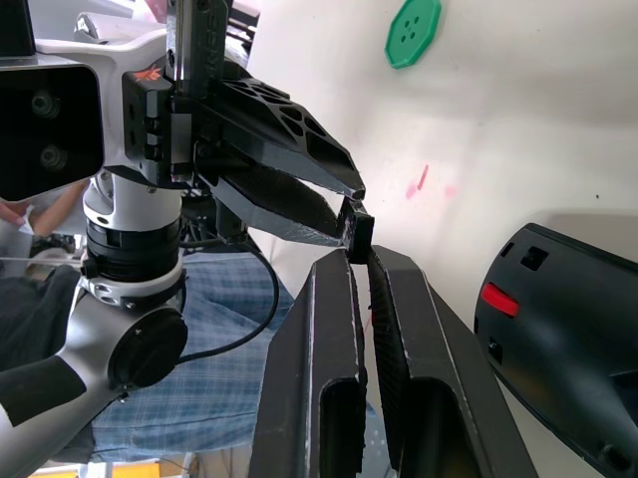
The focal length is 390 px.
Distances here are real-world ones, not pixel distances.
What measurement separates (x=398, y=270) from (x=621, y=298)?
0.242 ft

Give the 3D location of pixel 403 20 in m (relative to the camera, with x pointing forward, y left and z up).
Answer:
(0.247, -0.056, 0.138)

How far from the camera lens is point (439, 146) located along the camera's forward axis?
0.209 metres

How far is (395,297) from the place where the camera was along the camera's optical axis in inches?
2.82

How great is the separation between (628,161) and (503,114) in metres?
0.059

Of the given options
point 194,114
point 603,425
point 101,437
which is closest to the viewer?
point 603,425

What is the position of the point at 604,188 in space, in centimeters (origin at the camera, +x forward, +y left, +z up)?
(13.5, -10.3, 1.6)

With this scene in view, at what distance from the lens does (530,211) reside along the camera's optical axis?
15.8 cm

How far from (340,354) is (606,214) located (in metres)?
0.126

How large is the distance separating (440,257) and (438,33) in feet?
0.430

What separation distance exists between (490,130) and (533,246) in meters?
0.070

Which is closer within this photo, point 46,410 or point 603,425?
point 603,425

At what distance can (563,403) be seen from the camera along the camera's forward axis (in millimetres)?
116

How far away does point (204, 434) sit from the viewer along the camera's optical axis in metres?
0.714

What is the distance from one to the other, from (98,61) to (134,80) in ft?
0.052

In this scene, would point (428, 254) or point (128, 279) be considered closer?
point (428, 254)

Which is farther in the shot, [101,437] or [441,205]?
[101,437]

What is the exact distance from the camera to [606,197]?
0.135m

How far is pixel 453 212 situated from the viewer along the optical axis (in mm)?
194

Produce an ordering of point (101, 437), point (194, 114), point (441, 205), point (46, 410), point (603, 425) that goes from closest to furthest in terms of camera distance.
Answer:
point (603, 425) < point (194, 114) < point (441, 205) < point (46, 410) < point (101, 437)

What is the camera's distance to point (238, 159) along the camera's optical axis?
0.143 meters

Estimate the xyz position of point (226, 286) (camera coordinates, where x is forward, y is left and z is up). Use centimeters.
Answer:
(90.8, 21.0, -12.3)

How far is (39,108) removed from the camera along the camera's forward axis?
0.117 m
